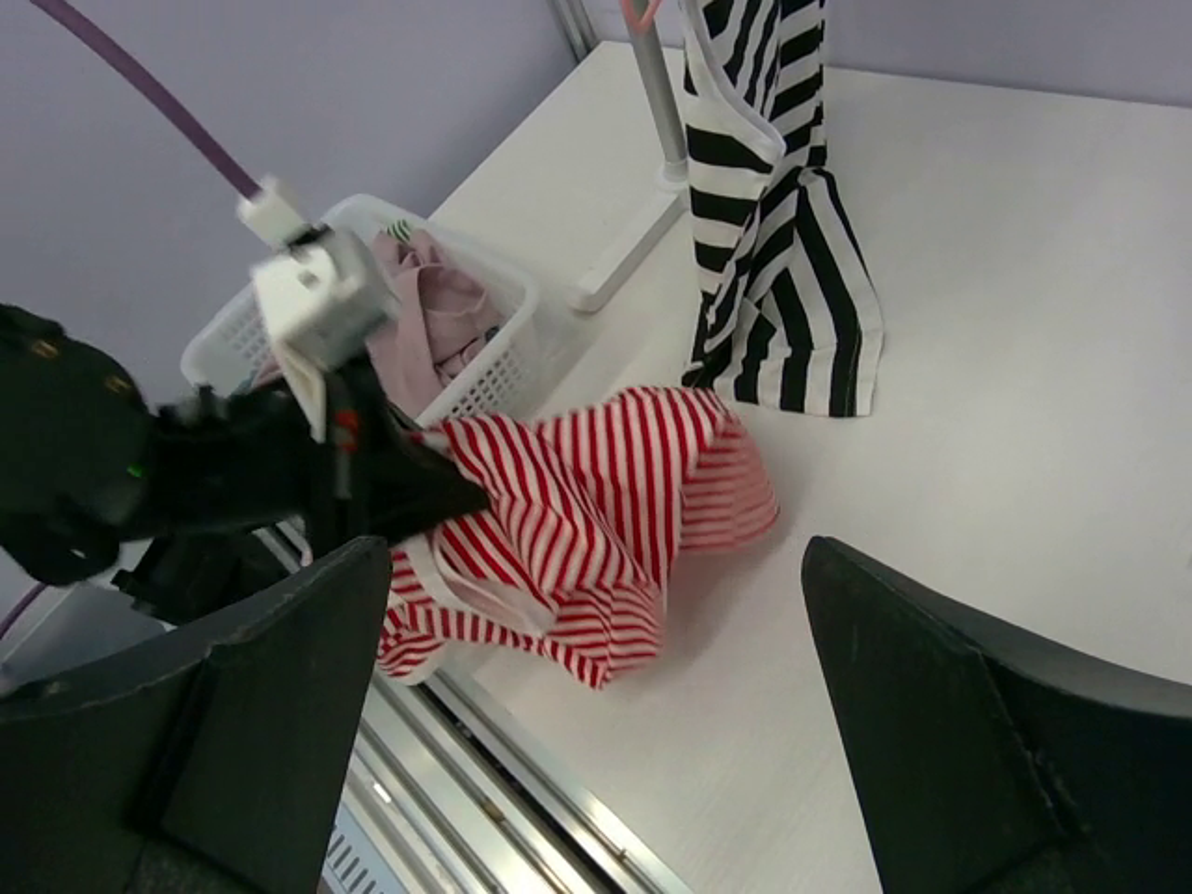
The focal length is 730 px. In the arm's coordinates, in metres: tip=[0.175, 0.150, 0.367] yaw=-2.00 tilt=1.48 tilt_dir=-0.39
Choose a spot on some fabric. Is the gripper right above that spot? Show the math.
Fabric: at (606, 488)
Where the gripper would land: (817, 812)
Gap right in the image ≈ -0.071 m
Gap up in the image ≈ 0.145 m
Image right, in the arm's axes = (cos(yaw), sin(yaw)) = (cos(-2.00), sin(-2.00)) = (-0.416, -0.909)
Image up, in the arm's axes = (-sin(yaw), cos(yaw)) = (0.909, -0.416)
Move = gap right × image right + gap up × image up = -0.071 × (-0.416, -0.909) + 0.145 × (0.909, -0.416) = (0.161, 0.004) m
Goal = tip + move = (0.175, 0.150) + (0.161, 0.004) = (0.336, 0.154) m
Length of the move = √(0.161² + 0.004²) = 0.161 m
Lined up (within 0.02 m)? 0.161 ≥ 0.02, so no
